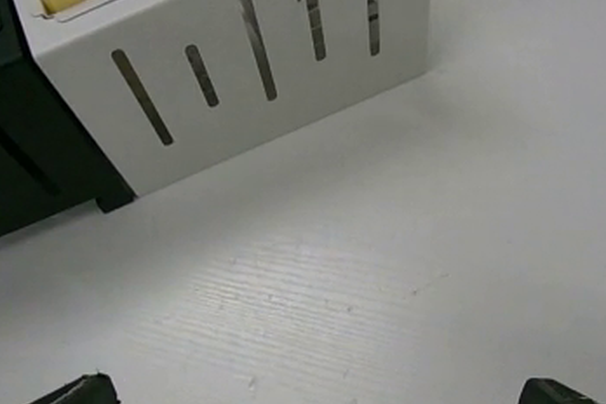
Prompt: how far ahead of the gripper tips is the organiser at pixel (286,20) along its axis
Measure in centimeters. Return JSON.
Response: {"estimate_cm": 23.2}

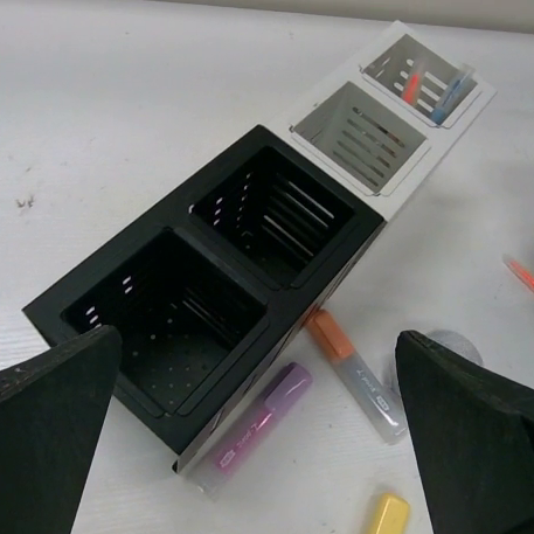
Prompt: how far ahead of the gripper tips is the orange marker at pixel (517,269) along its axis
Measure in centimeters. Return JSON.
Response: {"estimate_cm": 22.5}

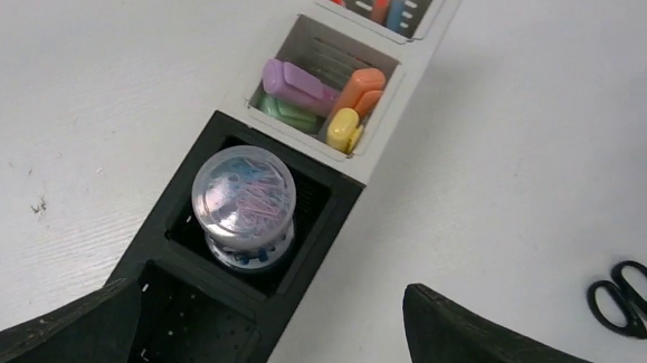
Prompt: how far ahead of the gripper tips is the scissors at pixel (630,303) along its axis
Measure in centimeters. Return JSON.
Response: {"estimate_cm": 11.6}

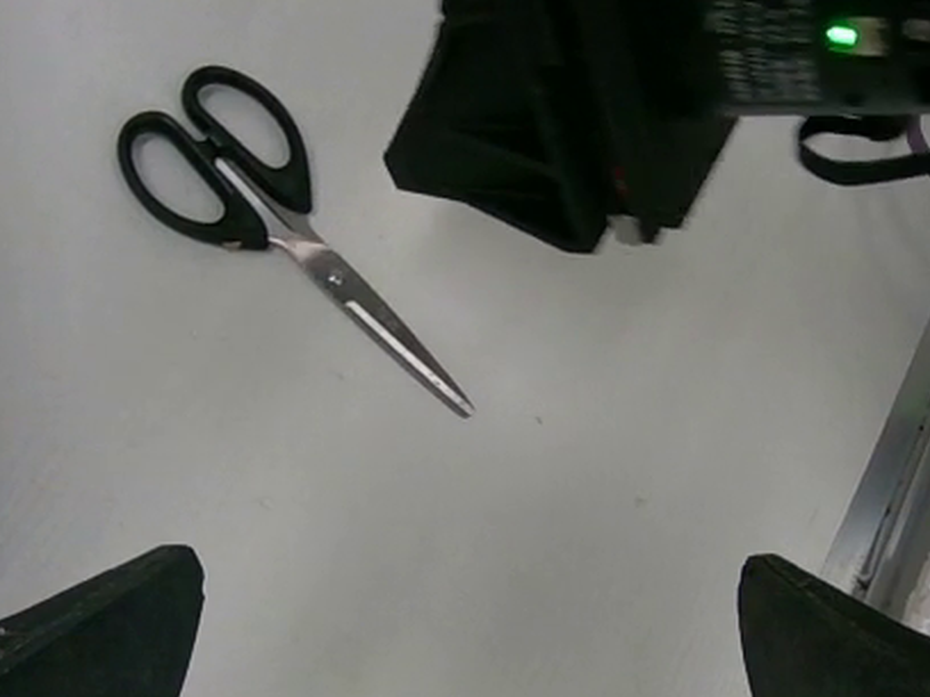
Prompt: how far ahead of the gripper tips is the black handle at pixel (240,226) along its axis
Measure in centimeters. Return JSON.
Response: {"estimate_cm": 18.4}

